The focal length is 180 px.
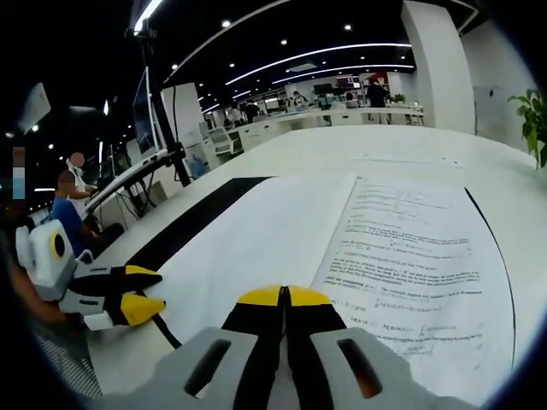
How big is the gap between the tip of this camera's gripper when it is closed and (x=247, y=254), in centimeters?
6.6

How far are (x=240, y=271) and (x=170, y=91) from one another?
5.168m

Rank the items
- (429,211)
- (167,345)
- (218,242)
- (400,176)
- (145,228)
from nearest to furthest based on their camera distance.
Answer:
(167,345) < (429,211) < (218,242) < (400,176) < (145,228)

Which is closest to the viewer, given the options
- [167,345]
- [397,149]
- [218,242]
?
[167,345]

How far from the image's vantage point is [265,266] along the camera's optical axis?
15.5cm

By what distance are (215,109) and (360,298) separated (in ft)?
20.374

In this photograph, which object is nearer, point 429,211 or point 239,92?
point 429,211

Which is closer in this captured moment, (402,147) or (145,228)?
(145,228)

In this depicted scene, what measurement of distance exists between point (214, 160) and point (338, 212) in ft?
11.415

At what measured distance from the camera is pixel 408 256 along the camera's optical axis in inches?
4.56

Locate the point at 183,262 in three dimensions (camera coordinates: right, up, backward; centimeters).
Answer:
(-11.8, -6.4, -19.0)

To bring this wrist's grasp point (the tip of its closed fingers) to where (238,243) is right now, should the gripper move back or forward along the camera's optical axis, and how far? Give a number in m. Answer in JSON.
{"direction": "forward", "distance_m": 0.074}

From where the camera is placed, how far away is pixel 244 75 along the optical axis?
431.5cm

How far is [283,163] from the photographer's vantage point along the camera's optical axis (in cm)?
44.0

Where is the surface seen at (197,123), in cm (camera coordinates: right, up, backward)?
(-223.8, 231.5, -406.3)

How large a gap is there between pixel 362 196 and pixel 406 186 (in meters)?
0.071

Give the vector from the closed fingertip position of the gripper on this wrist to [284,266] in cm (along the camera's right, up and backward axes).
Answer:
(-0.1, 1.3, -2.5)

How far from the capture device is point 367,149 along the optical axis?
40.3 cm

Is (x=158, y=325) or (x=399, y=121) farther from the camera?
(x=399, y=121)

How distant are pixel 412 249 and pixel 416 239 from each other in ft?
0.047

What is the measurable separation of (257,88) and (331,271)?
644.1 cm

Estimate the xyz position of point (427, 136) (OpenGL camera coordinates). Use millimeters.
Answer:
(546, 274, -462)

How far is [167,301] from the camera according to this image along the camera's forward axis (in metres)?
0.138

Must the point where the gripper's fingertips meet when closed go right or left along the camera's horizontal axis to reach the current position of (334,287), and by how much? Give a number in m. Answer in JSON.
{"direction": "right", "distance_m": 0.035}

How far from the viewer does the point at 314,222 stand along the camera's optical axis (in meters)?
0.193

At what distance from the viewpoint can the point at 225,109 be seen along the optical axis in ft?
15.906

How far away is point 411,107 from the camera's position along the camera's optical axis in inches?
123.23
